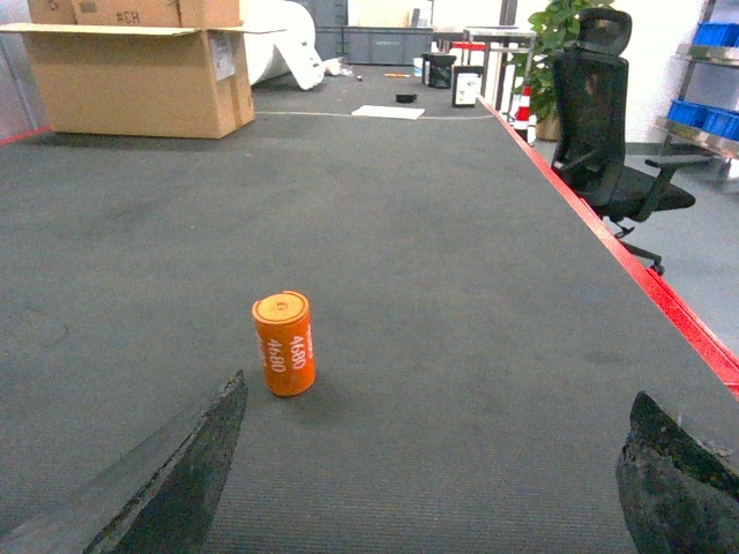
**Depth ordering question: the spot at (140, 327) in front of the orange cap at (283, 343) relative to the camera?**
No.

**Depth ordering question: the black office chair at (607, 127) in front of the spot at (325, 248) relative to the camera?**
No.

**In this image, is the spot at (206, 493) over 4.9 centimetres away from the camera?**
Yes.

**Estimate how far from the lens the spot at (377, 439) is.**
36.5 centimetres.

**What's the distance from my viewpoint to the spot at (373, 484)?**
33.3 centimetres.

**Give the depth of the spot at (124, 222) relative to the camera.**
72.4 centimetres.

